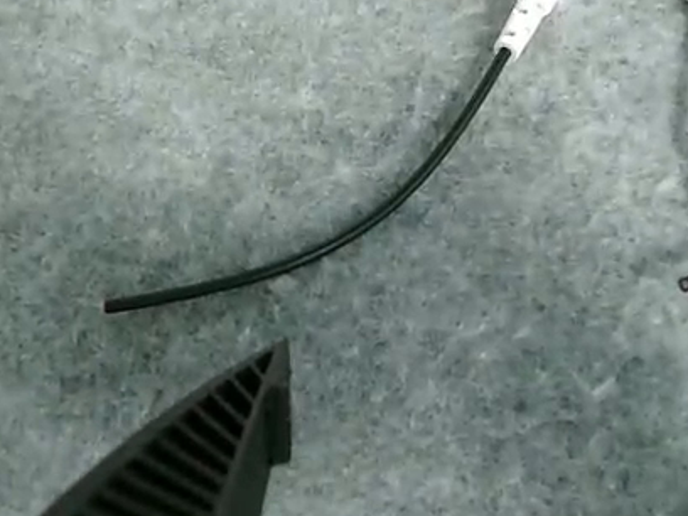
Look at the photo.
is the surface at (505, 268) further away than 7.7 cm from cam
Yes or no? yes
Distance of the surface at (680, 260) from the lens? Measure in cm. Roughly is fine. 19 cm
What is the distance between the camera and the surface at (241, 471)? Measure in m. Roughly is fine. 0.11 m
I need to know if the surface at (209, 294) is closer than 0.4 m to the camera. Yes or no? yes
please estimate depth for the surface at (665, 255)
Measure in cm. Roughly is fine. 19 cm
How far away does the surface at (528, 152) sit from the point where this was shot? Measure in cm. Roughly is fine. 20 cm
